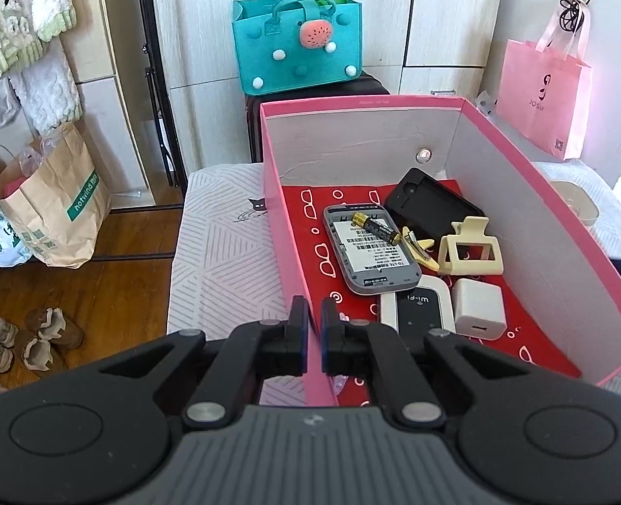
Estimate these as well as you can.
Prompt: From where this photo was taken, how far away is the spot at pixel (x=571, y=29)? Use m.
Response: 0.644 m

Prompt: Determine the distance from the spot at pixel (x=571, y=29) to the spot at pixel (x=188, y=236). Use m.
Response: 1.026 m

Prompt: the spot at pixel (x=368, y=177) vs the spot at pixel (x=540, y=102), which is further away
Response: The spot at pixel (x=540, y=102)

